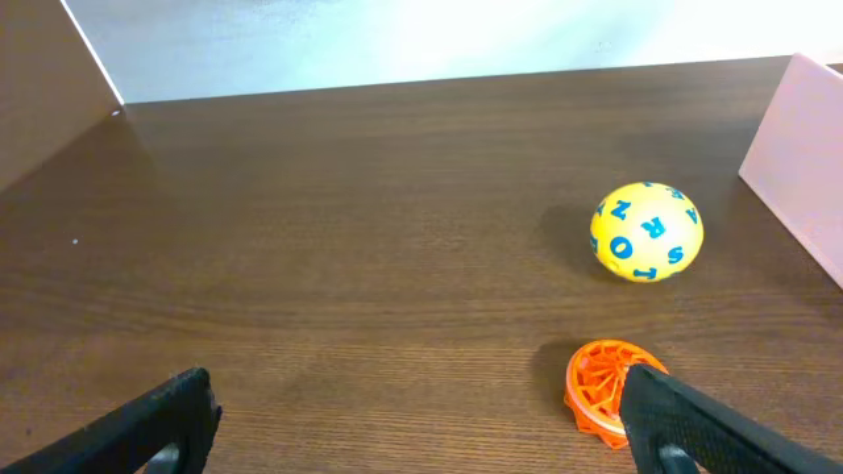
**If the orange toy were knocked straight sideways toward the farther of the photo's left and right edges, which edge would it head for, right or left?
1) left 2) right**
1

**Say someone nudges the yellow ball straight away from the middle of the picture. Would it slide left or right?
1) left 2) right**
2

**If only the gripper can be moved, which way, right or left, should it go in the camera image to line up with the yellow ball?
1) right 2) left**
1

